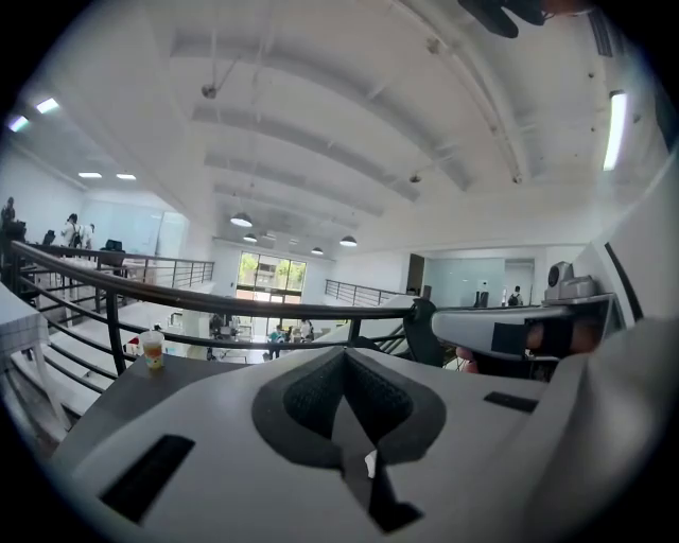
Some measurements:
Prompt: Give me the range from the camera to point (237, 143). (in m) Roughly is fine. Tell me briefly.
Response: Measured from the camera, point (237, 143) is 2.7 m away.

Prompt: What's the depth of point (301, 226) in this frame? (in m) Roughly is fine. Tell me briefly.
Response: The camera sees point (301, 226) at a depth of 6.6 m.

Prompt: What distance is point (425, 177) from the camera at? (in m) Roughly is fine. Tell me briefly.
Response: The camera depth at point (425, 177) is 3.3 m.

Prompt: What's the camera depth reading for point (379, 164)? (in m) Roughly is fine. Tell me briefly.
Response: Point (379, 164) sits 3.3 m from the camera.

Prompt: How far are point (237, 143) and point (314, 149) from each other? (in m) Roughly is fine. Tell me briefly.
Response: The estimated distance from point (314, 149) to point (237, 143) is 1.8 m.

Prompt: Please compute the straight-line distance between point (452, 225) and point (301, 226). (in m) Roughly is fine. Use a full sentence.
Response: Point (301, 226) lies at a distance from point (452, 225) of about 5.4 m.

Prompt: Which is at less depth: point (314, 149) or point (291, 163)? Use a full sentence.
Response: Of point (291, 163) and point (314, 149), the one nearer the lens is point (314, 149).

Prompt: What's the distance to point (452, 225) from the camera position? (in m) Roughly is fine. Tell me briefly.
Response: In camera coordinates, point (452, 225) has a depth of 3.5 m.

